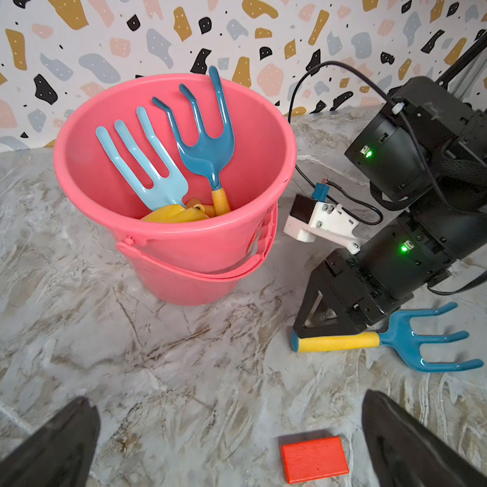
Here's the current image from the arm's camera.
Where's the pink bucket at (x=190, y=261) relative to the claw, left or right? Left.
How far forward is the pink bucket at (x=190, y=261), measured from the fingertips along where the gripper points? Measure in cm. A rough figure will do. Approximately 14 centimeters.
